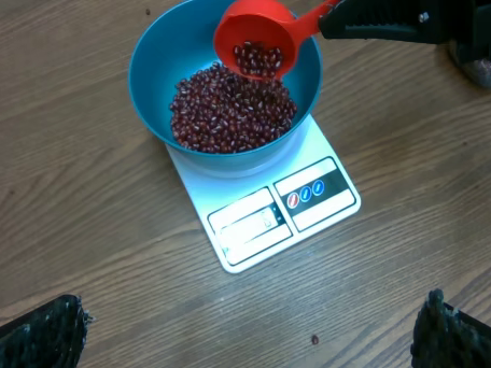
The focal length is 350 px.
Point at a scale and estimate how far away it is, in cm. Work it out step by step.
Pixel: (267, 203)
Edge pixels: (197, 212), (332, 148)
Span in pixels = √((332 - 197)² + (212 - 148)²) = 149 px
True span ≈ 15.2 cm
Depth = focal length × true span / span in pixels = 350 × 15.2 / 149 = 35.7 cm
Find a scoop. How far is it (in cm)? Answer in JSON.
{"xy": [257, 20], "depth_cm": 24.3}
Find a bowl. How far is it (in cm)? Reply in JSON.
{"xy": [173, 51], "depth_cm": 34.7}
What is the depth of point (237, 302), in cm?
33.7
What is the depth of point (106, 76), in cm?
42.5
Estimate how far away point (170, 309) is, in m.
0.34
